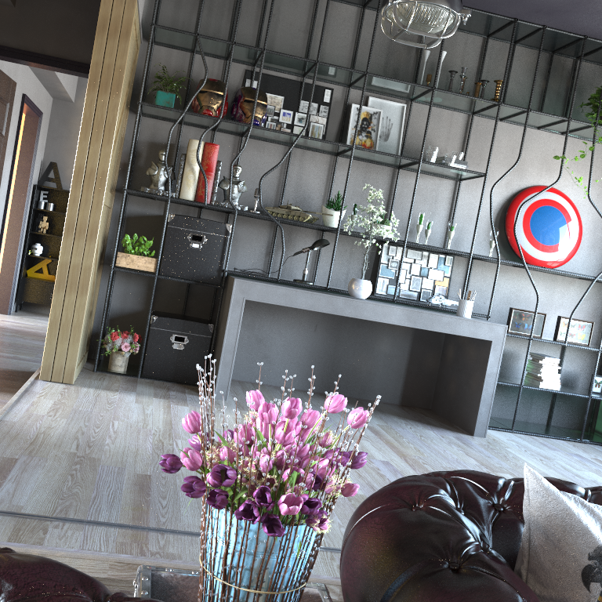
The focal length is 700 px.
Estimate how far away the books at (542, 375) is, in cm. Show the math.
Edges: (525, 375), (560, 375)
Physical size: about 30.1 cm
Apparent size = 560 - 525 = 35 px
Depth = focal length * physical size / apparent size = 700 * 30.1 / 35 = 602.0 cm
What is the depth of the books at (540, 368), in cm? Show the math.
Edges: (526, 367), (559, 372)
Physical size: about 28.9 cm
Apparent size = sqrt((559 - 526)^2 + (372 - 367)^2) = 33 px
Depth = focal length * physical size / apparent size = 700 * 28.9 / 33 = 613.0 cm
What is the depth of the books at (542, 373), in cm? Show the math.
Edges: (525, 370), (560, 374)
Physical size: about 30.0 cm
Apparent size = sqrt((560 - 525)^2 + (374 - 370)^2) = 35 px
Depth = focal length * physical size / apparent size = 700 * 30.0 / 35 = 600.0 cm
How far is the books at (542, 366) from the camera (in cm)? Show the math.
Edges: (526, 366), (558, 370)
Physical size: about 27.8 cm
Apparent size = sqrt((558 - 526)^2 + (370 - 366)^2) = 32 px
Depth = focal length * physical size / apparent size = 700 * 27.8 / 32 = 608.1 cm
